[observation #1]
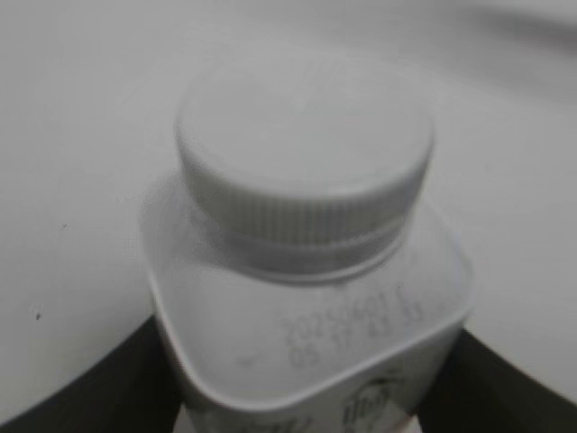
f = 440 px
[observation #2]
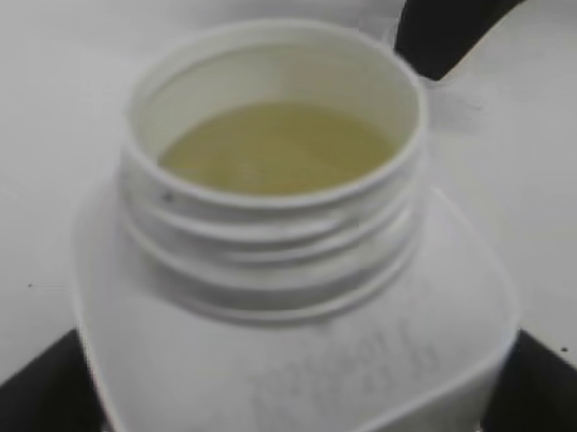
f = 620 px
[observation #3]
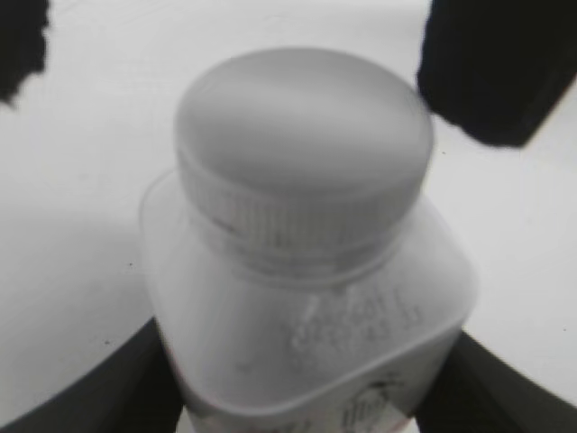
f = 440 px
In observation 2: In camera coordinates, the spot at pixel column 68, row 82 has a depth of 23 cm.
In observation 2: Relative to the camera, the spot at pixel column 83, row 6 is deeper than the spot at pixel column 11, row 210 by 7 cm.
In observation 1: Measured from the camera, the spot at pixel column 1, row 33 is 27 cm away.
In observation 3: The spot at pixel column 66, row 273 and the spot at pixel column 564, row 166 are 22 cm apart.
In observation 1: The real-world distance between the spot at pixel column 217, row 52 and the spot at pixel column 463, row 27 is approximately 16 cm.
